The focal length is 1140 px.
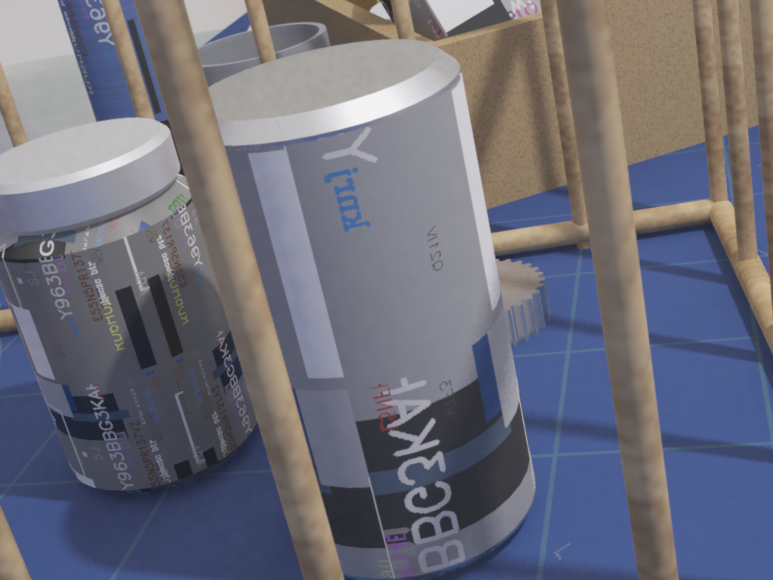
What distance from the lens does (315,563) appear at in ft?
0.584

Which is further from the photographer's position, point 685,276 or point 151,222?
point 685,276

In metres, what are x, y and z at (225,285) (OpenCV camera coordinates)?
(-0.022, -0.001, 0.159)

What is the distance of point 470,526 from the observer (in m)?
0.275

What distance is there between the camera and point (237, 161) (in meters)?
0.238

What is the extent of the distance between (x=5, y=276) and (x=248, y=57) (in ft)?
0.794

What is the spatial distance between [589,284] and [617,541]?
0.147 meters

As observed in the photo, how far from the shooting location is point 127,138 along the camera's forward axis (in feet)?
1.060

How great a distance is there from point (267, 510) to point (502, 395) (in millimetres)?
87

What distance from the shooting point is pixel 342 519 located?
27.4cm

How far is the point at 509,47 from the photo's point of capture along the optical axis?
0.477m

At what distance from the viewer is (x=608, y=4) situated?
1.584 feet

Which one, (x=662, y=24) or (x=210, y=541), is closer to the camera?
(x=210, y=541)

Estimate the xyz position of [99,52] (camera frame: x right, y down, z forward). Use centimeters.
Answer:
(-14.7, -12.1, 58.1)

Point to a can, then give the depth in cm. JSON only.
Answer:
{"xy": [384, 299], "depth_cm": 24.7}

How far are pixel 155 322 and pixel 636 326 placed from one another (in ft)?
0.627

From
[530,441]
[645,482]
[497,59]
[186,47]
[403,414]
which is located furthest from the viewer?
[497,59]

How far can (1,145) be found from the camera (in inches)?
167.01
